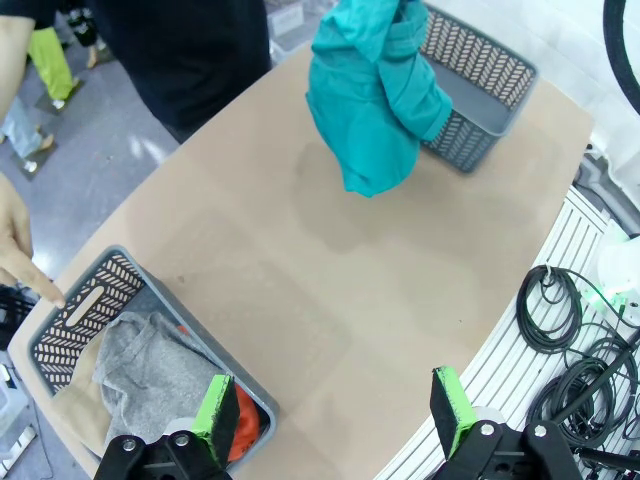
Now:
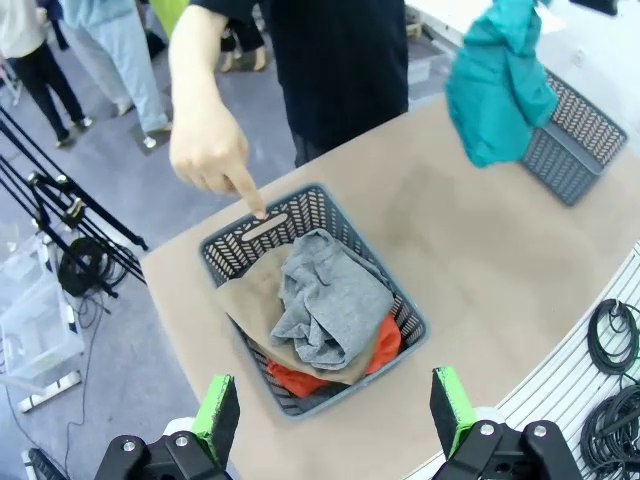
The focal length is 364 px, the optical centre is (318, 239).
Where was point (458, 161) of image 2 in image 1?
[312, 144]
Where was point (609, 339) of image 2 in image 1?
[544, 313]
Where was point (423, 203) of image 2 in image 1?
[270, 215]
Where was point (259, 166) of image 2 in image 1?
[137, 161]
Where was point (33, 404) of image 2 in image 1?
[7, 468]
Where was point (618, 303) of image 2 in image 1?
[550, 269]
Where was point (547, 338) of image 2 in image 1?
[456, 356]
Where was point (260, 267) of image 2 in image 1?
[83, 366]
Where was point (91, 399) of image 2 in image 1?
[51, 449]
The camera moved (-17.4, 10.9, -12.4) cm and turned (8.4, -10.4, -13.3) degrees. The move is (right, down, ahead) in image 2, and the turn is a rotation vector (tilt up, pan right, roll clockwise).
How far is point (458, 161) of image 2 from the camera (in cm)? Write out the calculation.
In image 1: (312, 144)
Lens distortion: too large to triangulate
Depth ≈ 71.8 cm
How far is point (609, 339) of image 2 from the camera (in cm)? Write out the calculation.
In image 1: (544, 313)
Lens distortion: too large to triangulate
Depth ≈ 62.6 cm
